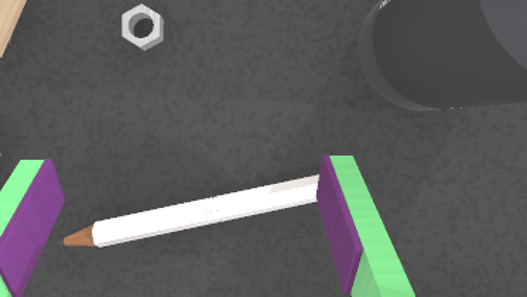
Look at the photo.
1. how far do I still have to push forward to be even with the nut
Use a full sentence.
The remaining forward travel before the fingers are even with the nut is 4.4 cm.
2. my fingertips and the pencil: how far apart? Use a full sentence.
Measured at the fingertips, my distance to the pencil is 1.8 cm.
